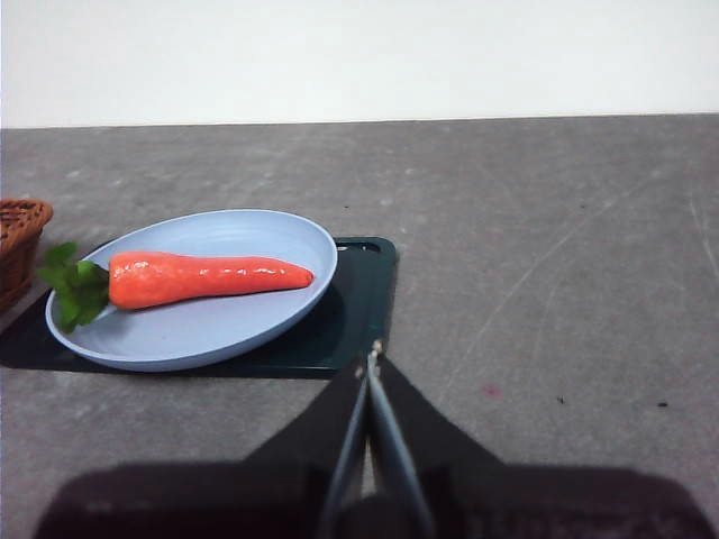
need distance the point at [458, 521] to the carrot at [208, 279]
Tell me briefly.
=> I get 0.320 metres.
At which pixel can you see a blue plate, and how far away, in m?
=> [253, 230], 0.425 metres
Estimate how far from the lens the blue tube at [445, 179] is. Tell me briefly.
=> There isn't a blue tube in this view.
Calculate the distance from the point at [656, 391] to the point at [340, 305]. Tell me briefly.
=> Straight line: 0.197 metres.
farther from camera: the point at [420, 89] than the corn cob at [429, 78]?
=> I don't see any corn cob in this image.
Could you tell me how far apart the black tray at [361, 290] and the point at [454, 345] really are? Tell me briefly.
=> My estimate is 0.084 metres.
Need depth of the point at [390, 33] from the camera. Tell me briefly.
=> 0.660 metres.
